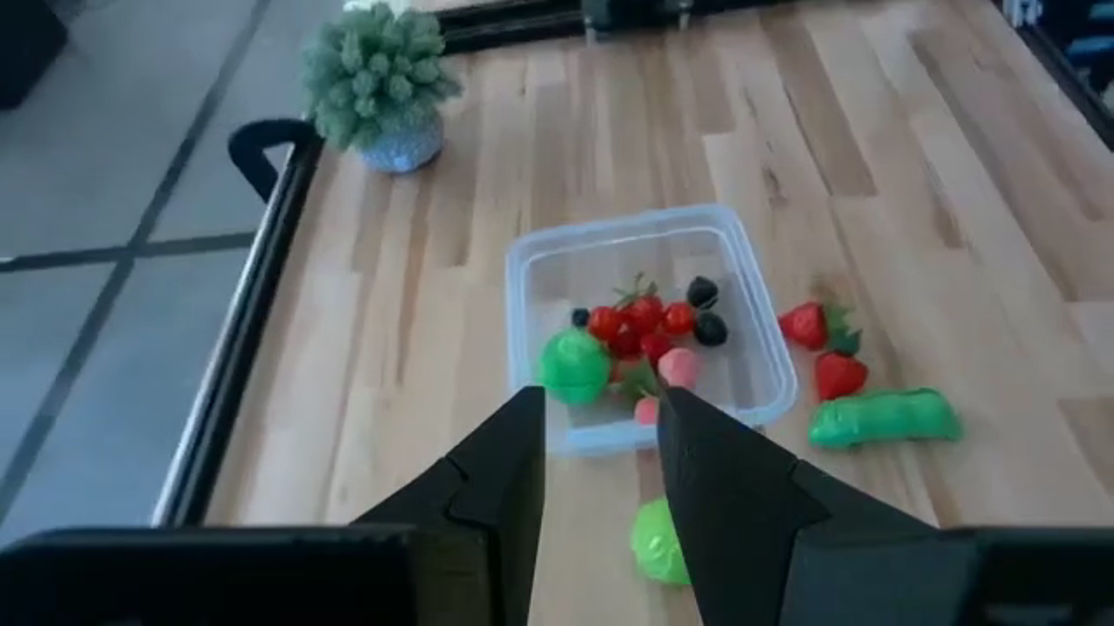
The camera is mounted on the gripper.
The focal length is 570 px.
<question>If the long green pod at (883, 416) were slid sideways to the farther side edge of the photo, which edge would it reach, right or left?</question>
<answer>Left</answer>
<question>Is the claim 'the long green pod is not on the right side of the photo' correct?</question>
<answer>No</answer>
